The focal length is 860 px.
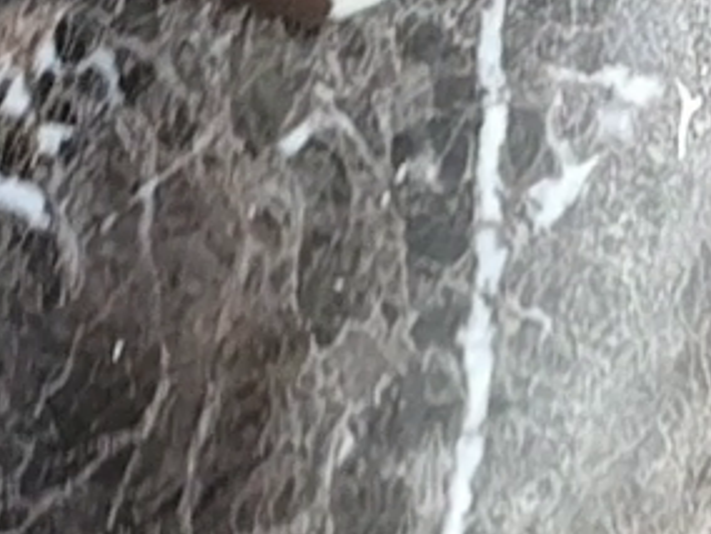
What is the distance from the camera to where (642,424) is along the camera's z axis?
18.4 cm

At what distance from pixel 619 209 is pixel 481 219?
0.104ft

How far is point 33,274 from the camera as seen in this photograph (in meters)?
0.161

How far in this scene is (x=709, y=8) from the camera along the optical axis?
0.180m

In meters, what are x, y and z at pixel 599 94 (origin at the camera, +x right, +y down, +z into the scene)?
(0.052, -0.037, 0.177)

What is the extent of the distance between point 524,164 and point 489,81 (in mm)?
19

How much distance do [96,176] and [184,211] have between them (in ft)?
0.061

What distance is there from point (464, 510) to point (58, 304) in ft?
0.307

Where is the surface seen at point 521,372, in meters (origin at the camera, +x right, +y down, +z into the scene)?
(0.035, 0.022, 0.178)

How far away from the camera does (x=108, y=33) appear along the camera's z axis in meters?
0.160

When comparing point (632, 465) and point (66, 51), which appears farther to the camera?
point (632, 465)

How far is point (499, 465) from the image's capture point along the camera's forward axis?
17.9 centimetres

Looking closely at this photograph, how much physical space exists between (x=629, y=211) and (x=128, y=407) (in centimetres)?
11.3

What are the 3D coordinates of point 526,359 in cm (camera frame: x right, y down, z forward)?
(3.6, 2.0, 17.8)

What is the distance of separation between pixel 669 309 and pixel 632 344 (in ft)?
0.039

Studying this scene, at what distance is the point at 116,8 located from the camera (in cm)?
16.0

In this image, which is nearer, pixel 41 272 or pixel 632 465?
pixel 41 272

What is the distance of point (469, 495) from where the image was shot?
17.8cm

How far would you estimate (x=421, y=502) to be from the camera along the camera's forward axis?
177mm

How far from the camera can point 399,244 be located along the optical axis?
6.79 inches
